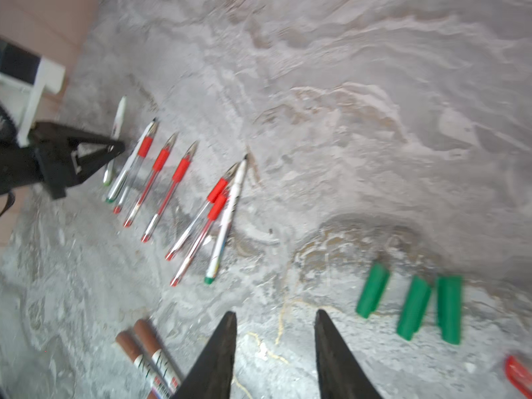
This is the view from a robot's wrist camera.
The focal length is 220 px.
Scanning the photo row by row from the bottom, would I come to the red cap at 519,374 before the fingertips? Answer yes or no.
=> yes
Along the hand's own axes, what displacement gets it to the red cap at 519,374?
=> 5.9 inches right; 2.6 inches down; 0.6 inches forward
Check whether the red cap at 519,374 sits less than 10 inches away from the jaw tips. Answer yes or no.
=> yes
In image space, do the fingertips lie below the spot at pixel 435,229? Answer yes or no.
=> yes
